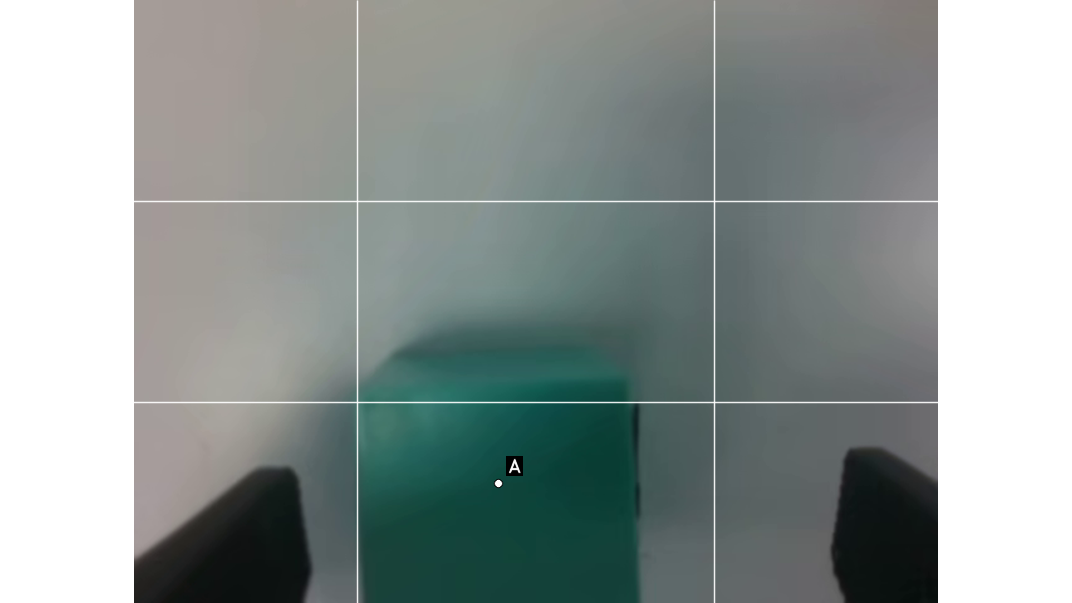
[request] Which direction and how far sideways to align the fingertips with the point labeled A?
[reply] 0.4 inches left
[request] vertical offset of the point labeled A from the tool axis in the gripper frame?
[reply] 0.4 inches up
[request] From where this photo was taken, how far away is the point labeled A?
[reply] 4.2 inches
